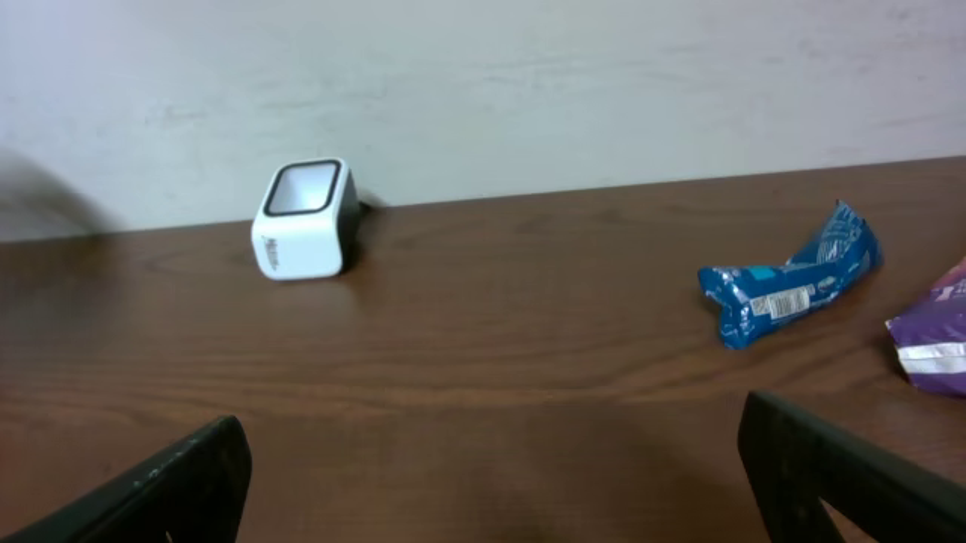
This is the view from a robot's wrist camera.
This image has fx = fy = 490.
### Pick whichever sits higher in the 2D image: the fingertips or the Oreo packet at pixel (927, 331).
the Oreo packet at pixel (927, 331)

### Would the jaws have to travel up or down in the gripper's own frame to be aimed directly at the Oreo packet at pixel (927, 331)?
down

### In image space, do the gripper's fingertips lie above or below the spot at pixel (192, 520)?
above

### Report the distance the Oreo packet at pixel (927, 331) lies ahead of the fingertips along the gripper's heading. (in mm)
173 millimeters

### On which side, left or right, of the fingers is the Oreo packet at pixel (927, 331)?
right

